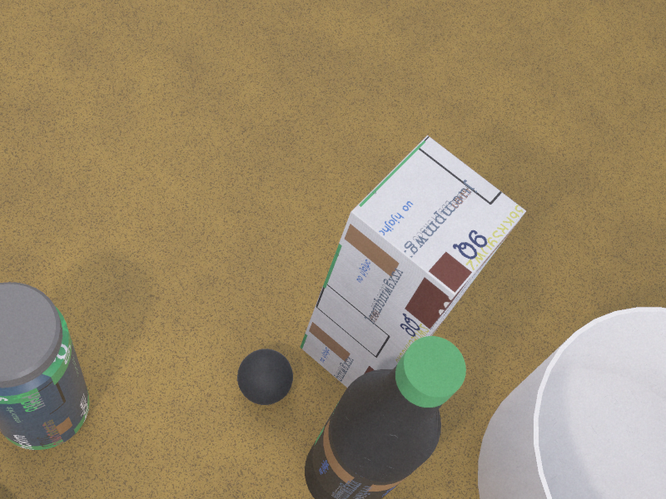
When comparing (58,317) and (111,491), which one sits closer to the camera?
(58,317)

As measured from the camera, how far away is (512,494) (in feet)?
1.743

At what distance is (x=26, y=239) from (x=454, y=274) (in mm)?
356

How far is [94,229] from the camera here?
63.8cm

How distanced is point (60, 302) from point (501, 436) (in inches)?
13.11

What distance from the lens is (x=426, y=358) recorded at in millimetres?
384

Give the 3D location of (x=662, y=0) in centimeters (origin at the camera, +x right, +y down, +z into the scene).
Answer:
(34.8, -26.4, 86.7)

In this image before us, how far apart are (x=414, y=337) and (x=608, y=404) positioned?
23.6 cm

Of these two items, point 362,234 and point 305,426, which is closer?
point 362,234

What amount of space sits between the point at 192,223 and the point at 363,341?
194 mm

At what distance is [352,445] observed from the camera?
0.449 meters

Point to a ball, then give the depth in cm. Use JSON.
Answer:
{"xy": [265, 377], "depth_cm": 56.7}

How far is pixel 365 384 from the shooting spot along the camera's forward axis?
449 mm

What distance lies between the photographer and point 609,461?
61.7 cm

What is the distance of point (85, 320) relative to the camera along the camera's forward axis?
1.981ft

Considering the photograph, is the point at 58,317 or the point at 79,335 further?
the point at 79,335

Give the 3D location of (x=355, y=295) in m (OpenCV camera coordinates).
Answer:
(0.014, 0.028, 0.501)

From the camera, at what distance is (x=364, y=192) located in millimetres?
695

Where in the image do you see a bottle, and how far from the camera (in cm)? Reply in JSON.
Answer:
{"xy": [385, 424], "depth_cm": 42.5}
